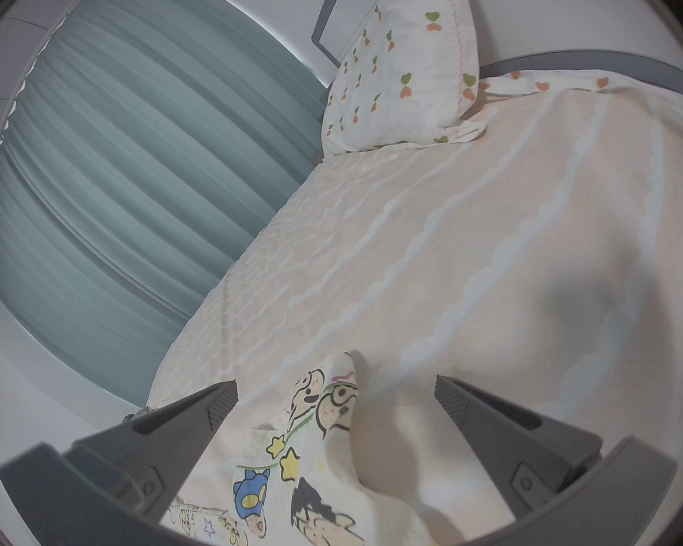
In this image, is the spot at column 406, row 306 over 10 inches away from the camera?
Options: No | Yes
No
How far is the spot at column 406, row 306 to the spot at column 299, row 144?
Options: 94 inches | 27 inches | 51 inches
51 inches
Is the camera more than 30 inches away from the spot at column 299, row 144?
Options: No | Yes
Yes
